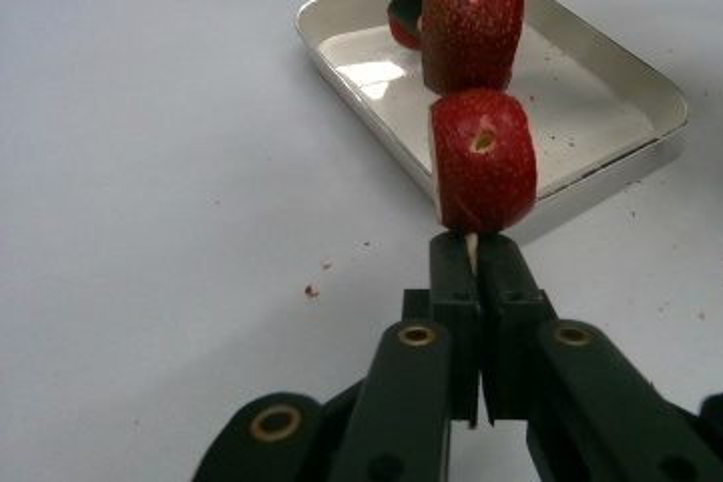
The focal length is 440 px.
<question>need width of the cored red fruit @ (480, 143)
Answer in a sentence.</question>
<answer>From the image, the width of the cored red fruit @ (480, 143) is estimated at 2.0 cm.</answer>
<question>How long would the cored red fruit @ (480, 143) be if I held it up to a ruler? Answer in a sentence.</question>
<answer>The span of the cored red fruit @ (480, 143) along its longest direction is 3.0 cm.</answer>
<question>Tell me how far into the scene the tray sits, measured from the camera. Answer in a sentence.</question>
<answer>Measured from the camera, the tray is 22.1 cm away.</answer>
